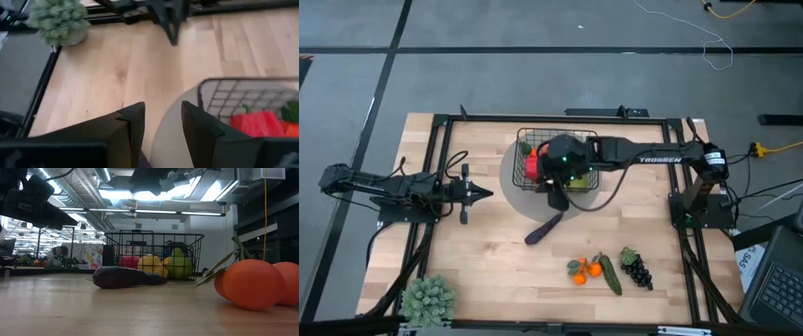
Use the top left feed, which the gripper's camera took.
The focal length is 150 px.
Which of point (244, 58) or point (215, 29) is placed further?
point (215, 29)

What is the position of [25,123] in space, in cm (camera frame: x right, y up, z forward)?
(-32.0, -10.0, 38.4)

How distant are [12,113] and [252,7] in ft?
2.373

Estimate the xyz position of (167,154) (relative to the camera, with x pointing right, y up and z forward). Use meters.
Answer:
(0.035, -0.143, 0.305)

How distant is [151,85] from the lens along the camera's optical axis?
37.9 centimetres

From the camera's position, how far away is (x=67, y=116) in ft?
1.249

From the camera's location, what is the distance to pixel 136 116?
74mm

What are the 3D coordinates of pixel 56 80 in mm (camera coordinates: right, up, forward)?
(-271, 9, 438)

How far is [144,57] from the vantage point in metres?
0.421

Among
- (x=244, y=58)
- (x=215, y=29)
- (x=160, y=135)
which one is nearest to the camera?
(x=160, y=135)

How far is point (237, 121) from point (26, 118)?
1.625ft

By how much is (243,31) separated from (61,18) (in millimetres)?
476

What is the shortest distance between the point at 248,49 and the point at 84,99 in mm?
438

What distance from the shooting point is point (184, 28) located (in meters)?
0.441

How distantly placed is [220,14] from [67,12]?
1.378 feet

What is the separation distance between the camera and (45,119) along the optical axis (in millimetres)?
389

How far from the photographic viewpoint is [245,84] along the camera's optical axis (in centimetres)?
33.7

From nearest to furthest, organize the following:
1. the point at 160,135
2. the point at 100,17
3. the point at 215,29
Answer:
the point at 160,135 < the point at 215,29 < the point at 100,17

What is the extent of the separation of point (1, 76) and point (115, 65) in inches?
14.92

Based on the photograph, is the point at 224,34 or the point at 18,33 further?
the point at 18,33

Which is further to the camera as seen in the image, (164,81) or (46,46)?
(46,46)

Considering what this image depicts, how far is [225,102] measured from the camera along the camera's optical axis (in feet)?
1.073

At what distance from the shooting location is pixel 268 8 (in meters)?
0.418
